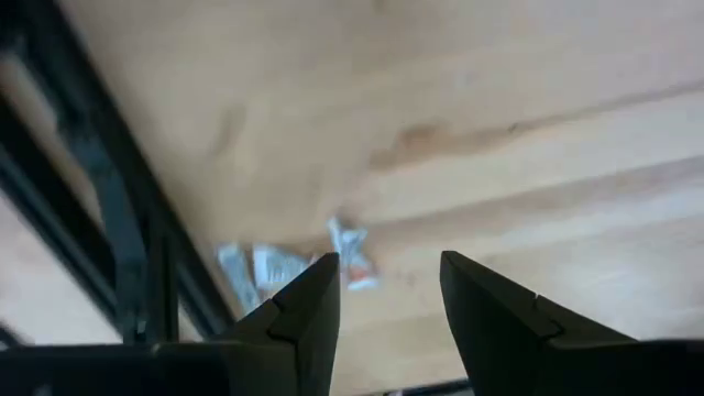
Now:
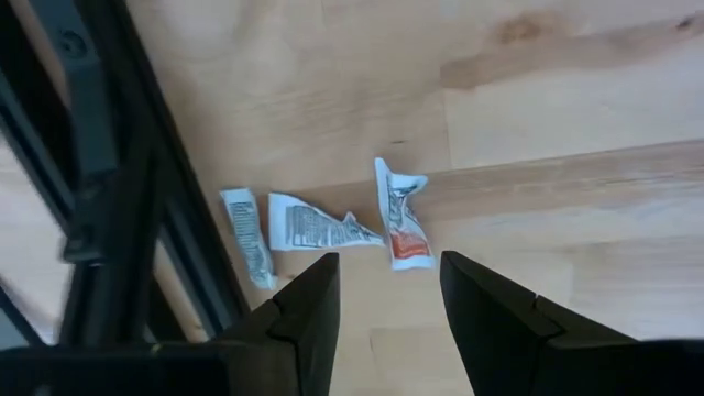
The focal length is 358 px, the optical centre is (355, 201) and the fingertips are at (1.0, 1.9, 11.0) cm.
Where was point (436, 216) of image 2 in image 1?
[376, 251]
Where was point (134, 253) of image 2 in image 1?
[167, 317]
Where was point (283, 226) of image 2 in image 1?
[265, 270]
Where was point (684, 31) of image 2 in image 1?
[514, 131]
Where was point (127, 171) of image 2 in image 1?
[150, 258]
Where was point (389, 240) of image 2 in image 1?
[345, 270]
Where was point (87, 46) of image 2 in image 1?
[112, 174]
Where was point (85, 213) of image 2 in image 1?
[128, 295]
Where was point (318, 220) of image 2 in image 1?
[291, 263]
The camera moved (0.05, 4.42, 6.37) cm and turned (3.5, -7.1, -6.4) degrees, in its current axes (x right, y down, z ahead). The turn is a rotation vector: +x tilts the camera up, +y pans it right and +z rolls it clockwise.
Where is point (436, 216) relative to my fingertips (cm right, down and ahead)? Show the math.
Match in image 1: (376, 251)
Lens distortion: small
Corrected for the turn = (376, 251) rotated by (-3.5, 7.1, 6.4) degrees = (414, 279)
Disparity in y = 279 − 216 = 63 px
Pixels from centre = 279 − 201 = 78 px
Depth = (focal length × move down − pixels from centre × move ahead) ÷ disparity = (358 × 4.42 − 78 × 6.37) ÷ 63 = (1582.36 − 496.86) ÷ 63 = 1085.5 ÷ 63 = 17.2 cm
Right of the camera = (x − centre x) × depth ÷ focal length = (436 − 355) × 17.2 ÷ 358 = 3.9 cm
Down from the camera = (y − centre y) × depth ÷ focal length = (216 − 201) × 17.2 ÷ 358 = 0.7 cm
From the fingertips = (right, down, depth) − fingertips = (3.9, 0.7, 17.2) − (1.0, 1.9, 11.0) = (2.9, -1.2, 6.2) cm
Would the fingertips close on that exact spot? no
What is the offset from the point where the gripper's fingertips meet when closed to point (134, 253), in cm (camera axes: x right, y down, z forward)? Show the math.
Match in image 1: (167, 317)
Lens distortion: small
Corrected for the turn = (167, 317) rotated by (-3.5, 7.1, 6.4) degrees = (205, 316)
Disparity in x = 205 − 134 = 71 px
Pixels from centre = 205 − 355 = -150 px
Depth = (focal length × move right − pixels from centre × move ahead) ÷ disparity = (358 × 0.05 − (-150) × 6.37) ÷ 71 = (17.9 − (-955.5)) ÷ 71 = 973.4 ÷ 71 = 13.7 cm
Right of the camera = (x − centre x) × depth ÷ focal length = (134 − 355) × 13.7 ÷ 358 = -8.5 cm
Down from the camera = (y − centre y) × depth ÷ focal length = (253 − 201) × 13.7 ÷ 358 = 2.0 cm
From the fingertips = (right, down, depth) − fingertips = (-8.5, 2.0, 13.7) − (1.0, 1.9, 11.0) = (-9.5, 0.1, 2.7) cm
Would the fingertips close on that exact spot? no
